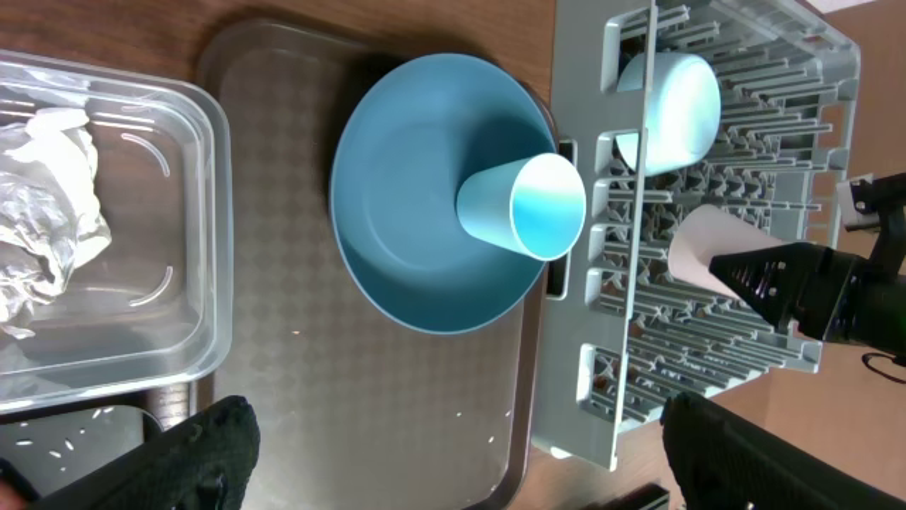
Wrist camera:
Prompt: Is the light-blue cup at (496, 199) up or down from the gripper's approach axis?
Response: down

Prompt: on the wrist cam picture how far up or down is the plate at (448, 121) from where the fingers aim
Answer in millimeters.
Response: up by 6 millimeters

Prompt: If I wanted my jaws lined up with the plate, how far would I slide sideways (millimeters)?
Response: left by 6 millimeters

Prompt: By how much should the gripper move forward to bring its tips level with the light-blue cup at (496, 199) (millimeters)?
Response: 244 millimeters

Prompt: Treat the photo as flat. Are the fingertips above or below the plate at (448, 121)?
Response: below

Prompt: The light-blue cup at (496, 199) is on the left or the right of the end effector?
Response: right

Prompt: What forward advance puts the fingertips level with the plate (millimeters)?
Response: 313 millimeters

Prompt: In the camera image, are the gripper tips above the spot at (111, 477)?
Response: yes

